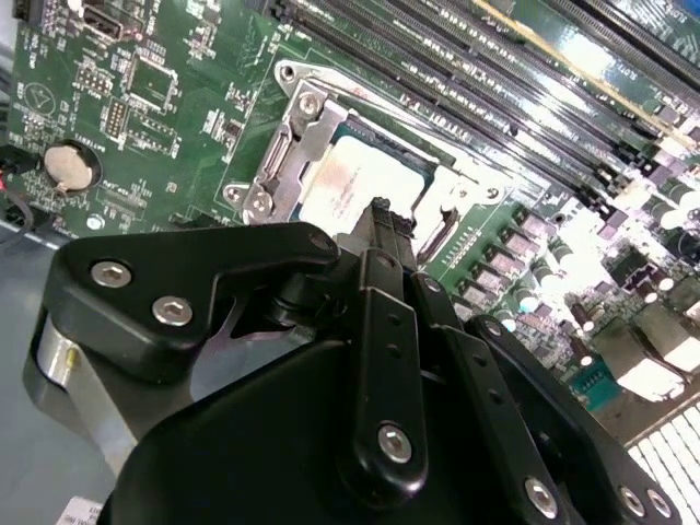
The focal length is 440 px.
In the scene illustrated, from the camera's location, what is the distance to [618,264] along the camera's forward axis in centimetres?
19.2

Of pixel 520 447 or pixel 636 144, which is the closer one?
pixel 520 447

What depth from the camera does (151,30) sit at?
15.7cm

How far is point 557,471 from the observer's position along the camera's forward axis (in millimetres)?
90

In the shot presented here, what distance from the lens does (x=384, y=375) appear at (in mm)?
75

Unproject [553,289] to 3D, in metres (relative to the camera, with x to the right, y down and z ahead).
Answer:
(0.091, 0.013, 0.192)

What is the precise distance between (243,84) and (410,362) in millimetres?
131

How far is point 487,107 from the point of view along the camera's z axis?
0.160 meters

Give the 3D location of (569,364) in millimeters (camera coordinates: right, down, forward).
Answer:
(115, 54, 224)

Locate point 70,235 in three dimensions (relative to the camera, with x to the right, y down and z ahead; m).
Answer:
(-0.133, -0.012, 0.206)

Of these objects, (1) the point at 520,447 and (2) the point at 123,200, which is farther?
(2) the point at 123,200

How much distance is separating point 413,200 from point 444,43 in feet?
0.188

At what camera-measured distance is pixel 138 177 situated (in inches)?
7.39

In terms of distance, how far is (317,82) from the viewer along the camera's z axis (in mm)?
160

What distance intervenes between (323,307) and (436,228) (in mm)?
86

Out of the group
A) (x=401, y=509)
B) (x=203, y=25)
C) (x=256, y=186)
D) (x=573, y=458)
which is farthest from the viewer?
(x=256, y=186)

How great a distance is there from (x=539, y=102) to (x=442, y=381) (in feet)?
0.386

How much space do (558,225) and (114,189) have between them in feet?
0.639

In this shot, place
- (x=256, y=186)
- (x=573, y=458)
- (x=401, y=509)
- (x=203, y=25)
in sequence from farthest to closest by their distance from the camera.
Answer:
(x=256, y=186) → (x=203, y=25) → (x=573, y=458) → (x=401, y=509)

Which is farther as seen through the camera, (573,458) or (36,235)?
(36,235)

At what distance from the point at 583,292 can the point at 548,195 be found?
0.055 m

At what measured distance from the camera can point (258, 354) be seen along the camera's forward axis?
21.1 cm

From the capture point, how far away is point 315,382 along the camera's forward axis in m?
0.076
